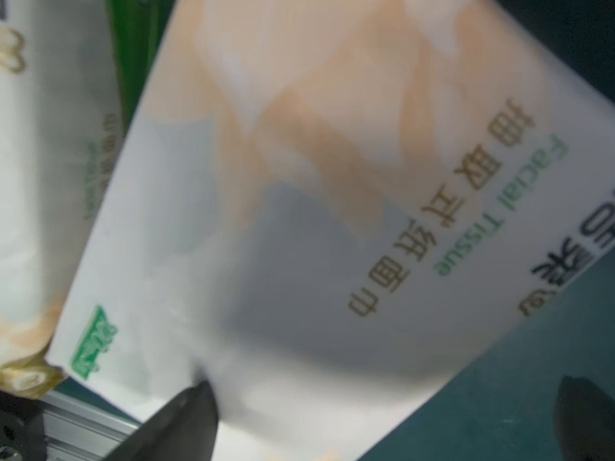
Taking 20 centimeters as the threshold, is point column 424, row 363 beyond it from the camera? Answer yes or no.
no

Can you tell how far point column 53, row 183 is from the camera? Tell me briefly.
10.1 centimeters.

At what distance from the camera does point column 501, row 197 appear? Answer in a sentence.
It's 6.1 centimeters away.

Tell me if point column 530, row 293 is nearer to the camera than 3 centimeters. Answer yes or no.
no

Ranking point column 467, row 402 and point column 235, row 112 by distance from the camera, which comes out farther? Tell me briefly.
Farther: point column 467, row 402

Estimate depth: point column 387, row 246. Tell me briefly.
About 7.2 centimeters from the camera.

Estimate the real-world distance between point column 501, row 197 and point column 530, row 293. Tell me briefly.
Looks like 2.1 centimeters.

